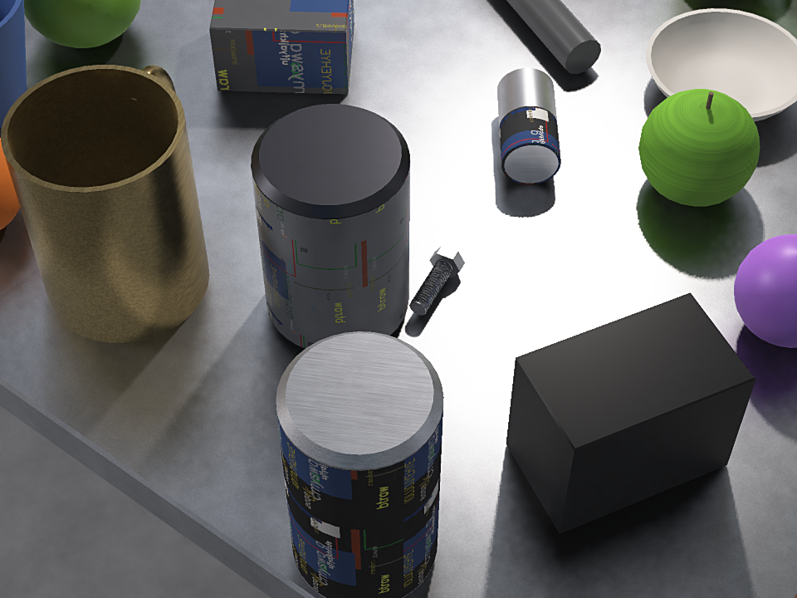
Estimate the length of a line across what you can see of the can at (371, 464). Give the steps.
Physical span: about 6.3 cm
Endpoints: (283, 464), (440, 464)
Span in pixels = 440 - 283 = 157 px
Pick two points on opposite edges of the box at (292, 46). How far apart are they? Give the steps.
Physical span: about 8.1 cm
Endpoints: (212, 46), (352, 46)
Span in pixels = 352 - 212 = 140 px
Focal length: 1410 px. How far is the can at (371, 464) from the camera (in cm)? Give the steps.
Depth = focal length * physical span / span in pixels = 1410 * 6.3 / 157 = 56.6 cm
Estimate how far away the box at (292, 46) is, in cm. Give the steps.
Depth = focal length * physical span / span in pixels = 1410 * 8.1 / 140 = 81.6 cm
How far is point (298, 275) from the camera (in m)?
0.67
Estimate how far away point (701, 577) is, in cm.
63.5
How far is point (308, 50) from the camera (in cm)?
81.0
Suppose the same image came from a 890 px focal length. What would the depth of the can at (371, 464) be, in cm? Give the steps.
Depth = focal length * physical span / span in pixels = 890 * 6.3 / 157 = 35.7 cm
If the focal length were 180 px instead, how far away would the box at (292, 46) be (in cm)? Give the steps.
Depth = focal length * physical span / span in pixels = 180 * 8.1 / 140 = 10.4 cm
